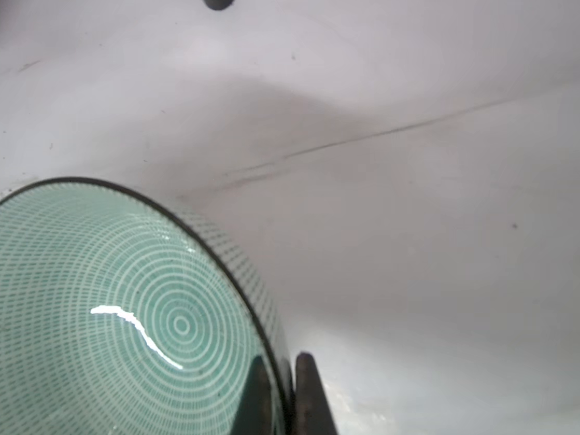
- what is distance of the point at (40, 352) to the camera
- Approximately 12.4 cm.
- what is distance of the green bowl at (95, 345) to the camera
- Approximately 13.3 cm.
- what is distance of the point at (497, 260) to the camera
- Approximately 13.4 cm.
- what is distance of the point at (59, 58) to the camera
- Approximately 15.4 cm.
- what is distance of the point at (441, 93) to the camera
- Approximately 13.1 cm.
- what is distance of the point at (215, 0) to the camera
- Approximately 13.3 cm.
